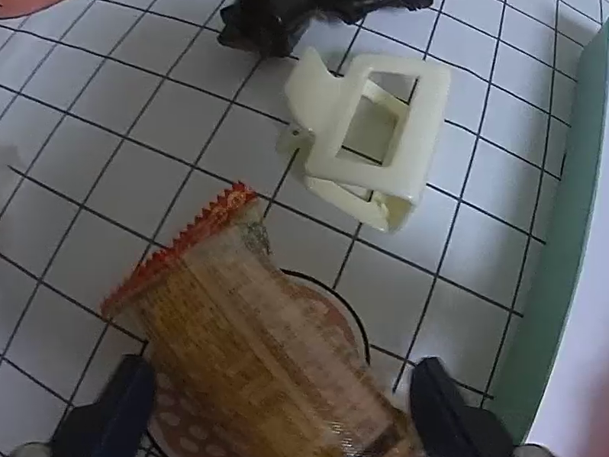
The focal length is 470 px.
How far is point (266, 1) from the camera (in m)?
0.146
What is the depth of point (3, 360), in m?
0.132
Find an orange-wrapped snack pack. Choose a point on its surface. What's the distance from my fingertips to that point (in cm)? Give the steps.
Where the fingertips would meet: pixel (281, 367), depth ≈ 12.9 cm
Orange-wrapped snack pack: pixel (236, 335), depth ≈ 10.8 cm
Ahead = object depth − fingertip depth = 10.8 − 12.9 = -2.1 cm
Right of the fingertips ≈ -1.1 cm
Down from the fingertips ≈ -1.4 cm
Straight-line distance = √(ahead² + right² + down²) = √((-2.1)² + (-1.1)² + (-1.4)²) = 2.8 cm
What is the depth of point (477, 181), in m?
0.155
